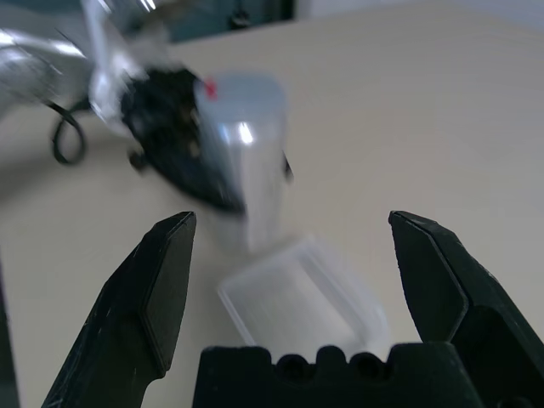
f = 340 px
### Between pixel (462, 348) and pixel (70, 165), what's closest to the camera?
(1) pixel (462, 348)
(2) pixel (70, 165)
(1)

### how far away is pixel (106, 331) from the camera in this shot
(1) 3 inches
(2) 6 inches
(1)

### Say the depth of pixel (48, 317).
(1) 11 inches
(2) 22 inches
(1)

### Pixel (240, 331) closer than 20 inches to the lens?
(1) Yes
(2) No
(1)

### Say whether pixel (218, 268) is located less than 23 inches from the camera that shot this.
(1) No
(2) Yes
(2)

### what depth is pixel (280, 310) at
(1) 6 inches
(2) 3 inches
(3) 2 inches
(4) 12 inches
(4)

